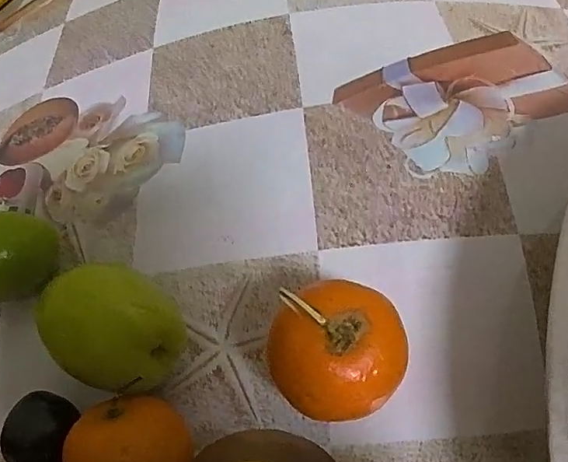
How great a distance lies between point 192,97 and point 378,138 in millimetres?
82

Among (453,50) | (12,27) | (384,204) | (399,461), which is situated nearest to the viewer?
(399,461)

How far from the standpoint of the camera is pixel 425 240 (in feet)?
0.489

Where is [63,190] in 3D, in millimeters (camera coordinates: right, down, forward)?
(-95, -22, 194)

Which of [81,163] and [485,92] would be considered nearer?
[485,92]

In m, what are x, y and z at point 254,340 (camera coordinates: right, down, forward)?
(-0.009, 0.034, 0.146)

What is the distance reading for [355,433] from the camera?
0.126 metres

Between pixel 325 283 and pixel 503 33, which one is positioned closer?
pixel 325 283

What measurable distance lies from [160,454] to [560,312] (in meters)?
0.108

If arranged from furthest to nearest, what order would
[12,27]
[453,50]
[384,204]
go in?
1. [12,27]
2. [453,50]
3. [384,204]

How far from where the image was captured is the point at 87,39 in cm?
24.5

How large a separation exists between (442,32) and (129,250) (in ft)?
0.525

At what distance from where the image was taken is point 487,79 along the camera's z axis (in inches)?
6.88

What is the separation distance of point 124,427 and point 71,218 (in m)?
0.105

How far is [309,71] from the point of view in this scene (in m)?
0.192

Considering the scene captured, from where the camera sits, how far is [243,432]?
13.2 centimetres

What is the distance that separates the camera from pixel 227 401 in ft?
0.453

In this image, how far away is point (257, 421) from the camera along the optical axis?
5.25 inches

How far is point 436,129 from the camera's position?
167 mm

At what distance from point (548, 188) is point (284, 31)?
0.129 meters

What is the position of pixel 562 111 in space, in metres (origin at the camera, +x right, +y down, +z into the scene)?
(0.108, -0.054, 0.163)

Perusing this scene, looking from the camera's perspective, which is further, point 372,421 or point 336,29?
point 336,29

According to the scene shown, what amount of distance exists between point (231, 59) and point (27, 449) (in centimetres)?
17.5
